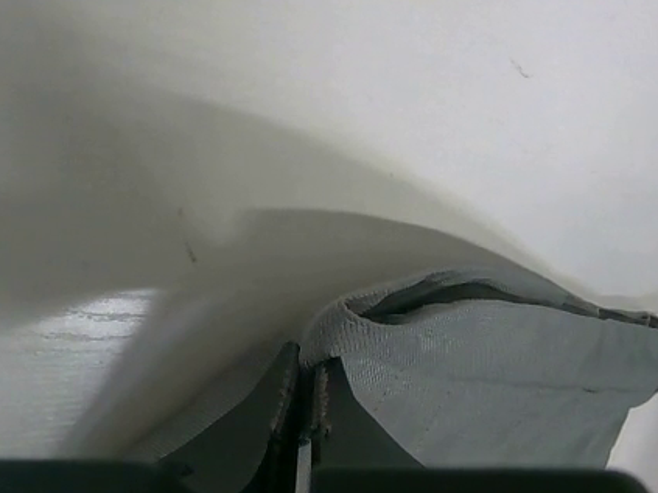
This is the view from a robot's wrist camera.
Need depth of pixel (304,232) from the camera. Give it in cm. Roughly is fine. 17 cm
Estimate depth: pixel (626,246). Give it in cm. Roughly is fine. 31 cm
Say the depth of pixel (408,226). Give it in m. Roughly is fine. 0.19 m
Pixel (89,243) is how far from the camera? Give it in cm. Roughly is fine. 13 cm
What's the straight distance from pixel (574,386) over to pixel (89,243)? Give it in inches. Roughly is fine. 10 in
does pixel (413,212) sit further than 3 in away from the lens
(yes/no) yes
